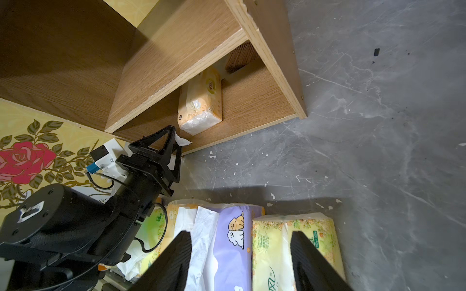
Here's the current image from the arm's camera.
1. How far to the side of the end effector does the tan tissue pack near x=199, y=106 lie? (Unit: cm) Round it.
left by 8
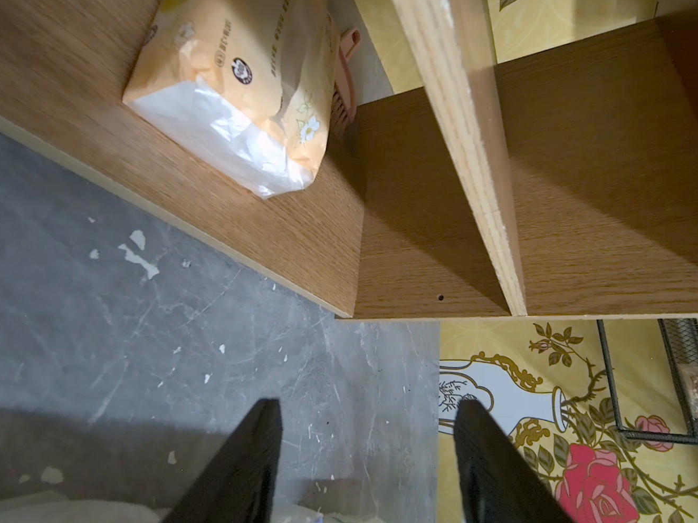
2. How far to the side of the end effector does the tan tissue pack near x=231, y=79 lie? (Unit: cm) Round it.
left by 6
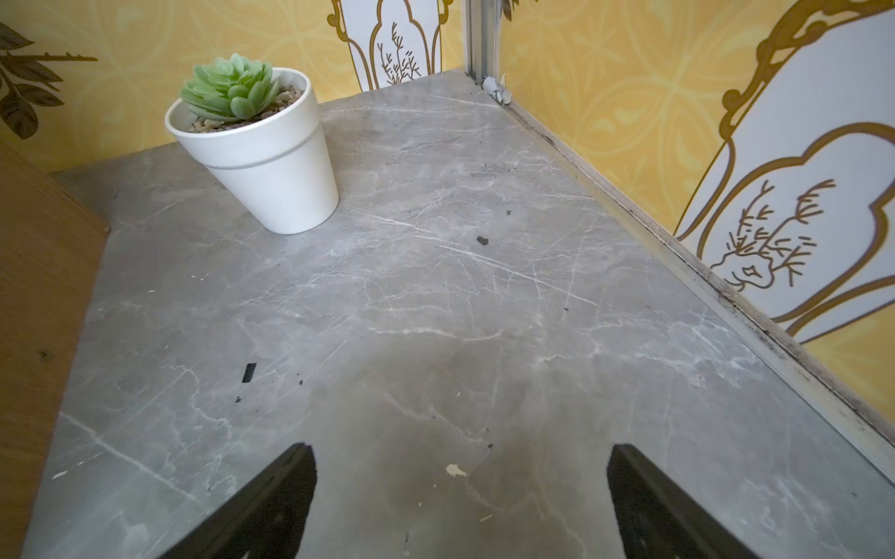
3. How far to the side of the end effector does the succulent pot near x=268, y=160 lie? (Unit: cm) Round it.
left by 13
